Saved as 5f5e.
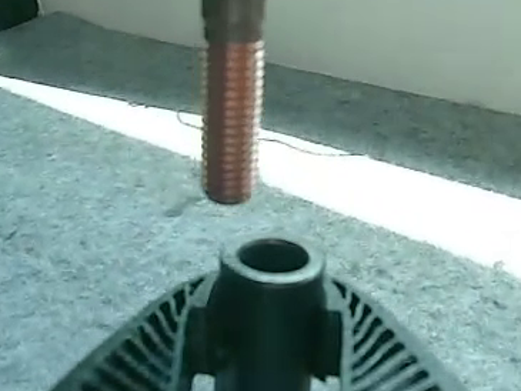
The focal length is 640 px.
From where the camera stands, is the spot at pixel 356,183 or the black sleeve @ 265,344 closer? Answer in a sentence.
Of the spot at pixel 356,183 and the black sleeve @ 265,344, nearest the camera position is the black sleeve @ 265,344.
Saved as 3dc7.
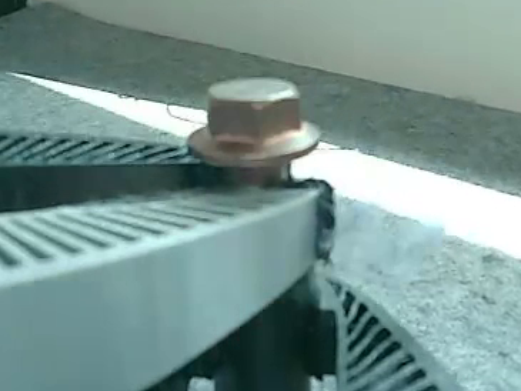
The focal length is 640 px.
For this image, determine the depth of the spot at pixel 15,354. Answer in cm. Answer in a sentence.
The estimated depth of the spot at pixel 15,354 from the camera is 6.7cm.
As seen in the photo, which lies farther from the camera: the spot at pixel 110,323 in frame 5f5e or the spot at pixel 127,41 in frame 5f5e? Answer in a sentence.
Between the spot at pixel 110,323 in frame 5f5e and the spot at pixel 127,41 in frame 5f5e, the object deeper in the scene is the spot at pixel 127,41 in frame 5f5e.
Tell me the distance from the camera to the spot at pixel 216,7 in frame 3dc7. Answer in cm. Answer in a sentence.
From where the picture was taken, the spot at pixel 216,7 in frame 3dc7 is about 60.0cm away.
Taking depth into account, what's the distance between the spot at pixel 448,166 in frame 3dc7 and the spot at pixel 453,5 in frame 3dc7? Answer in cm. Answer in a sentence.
The segment joining the spot at pixel 448,166 in frame 3dc7 and the spot at pixel 453,5 in frame 3dc7 has a length of 13.2cm.
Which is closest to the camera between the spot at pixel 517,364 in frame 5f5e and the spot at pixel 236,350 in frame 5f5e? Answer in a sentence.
Weighing the spot at pixel 517,364 in frame 5f5e against the spot at pixel 236,350 in frame 5f5e for camera distance, the nearer is the spot at pixel 236,350 in frame 5f5e.
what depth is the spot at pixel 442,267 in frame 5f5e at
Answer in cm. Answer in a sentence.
The camera sees the spot at pixel 442,267 in frame 5f5e at a depth of 33.6cm.
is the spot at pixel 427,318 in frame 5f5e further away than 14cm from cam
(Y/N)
Y
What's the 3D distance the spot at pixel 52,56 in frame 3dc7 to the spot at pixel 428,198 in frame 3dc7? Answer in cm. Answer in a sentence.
The direct distance between the spot at pixel 52,56 in frame 3dc7 and the spot at pixel 428,198 in frame 3dc7 works out to 41.1cm.
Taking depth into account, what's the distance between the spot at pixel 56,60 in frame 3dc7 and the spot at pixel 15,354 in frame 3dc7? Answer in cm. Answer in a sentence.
The straight-line distance between the spot at pixel 56,60 in frame 3dc7 and the spot at pixel 15,354 in frame 3dc7 is 59.1cm.
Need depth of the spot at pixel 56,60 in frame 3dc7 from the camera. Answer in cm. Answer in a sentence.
Measured from the camera, the spot at pixel 56,60 in frame 3dc7 is 61.5cm away.
